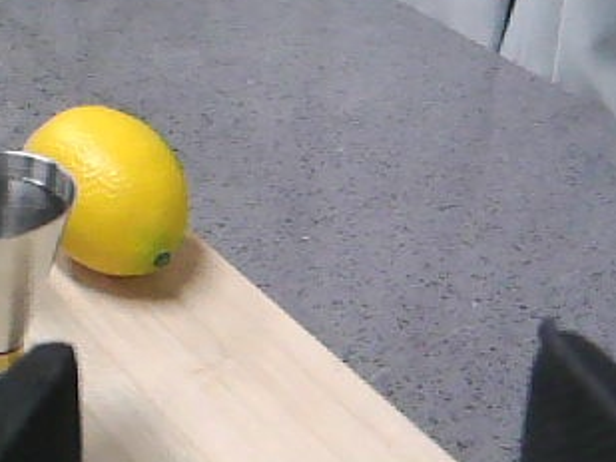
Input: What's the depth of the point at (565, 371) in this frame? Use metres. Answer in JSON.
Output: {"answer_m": 0.104}
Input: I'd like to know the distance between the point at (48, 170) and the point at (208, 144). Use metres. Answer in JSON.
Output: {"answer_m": 0.279}
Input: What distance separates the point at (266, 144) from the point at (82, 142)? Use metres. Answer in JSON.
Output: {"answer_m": 0.187}
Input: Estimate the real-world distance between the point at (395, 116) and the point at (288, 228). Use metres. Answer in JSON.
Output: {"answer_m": 0.151}
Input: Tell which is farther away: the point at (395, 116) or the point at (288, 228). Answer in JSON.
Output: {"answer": "point at (395, 116)"}
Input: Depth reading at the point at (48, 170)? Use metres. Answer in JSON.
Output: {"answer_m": 0.304}
